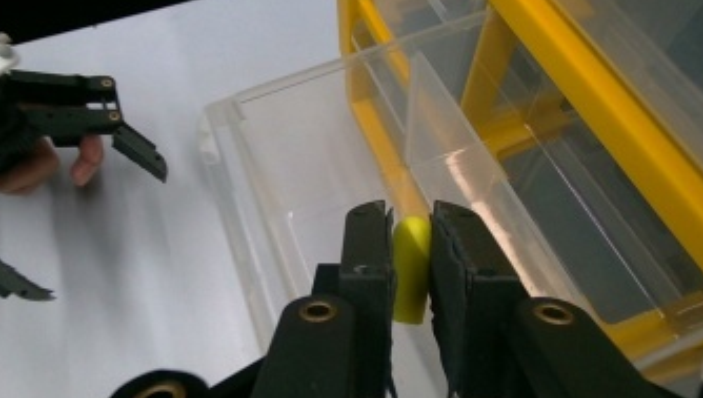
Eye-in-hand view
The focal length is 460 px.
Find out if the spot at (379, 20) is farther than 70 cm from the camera no
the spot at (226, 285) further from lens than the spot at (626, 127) yes
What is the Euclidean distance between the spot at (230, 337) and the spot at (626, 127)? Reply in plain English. My estimate is 26.7 cm.
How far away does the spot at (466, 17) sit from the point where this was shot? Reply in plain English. I'd estimate 16.1 cm.
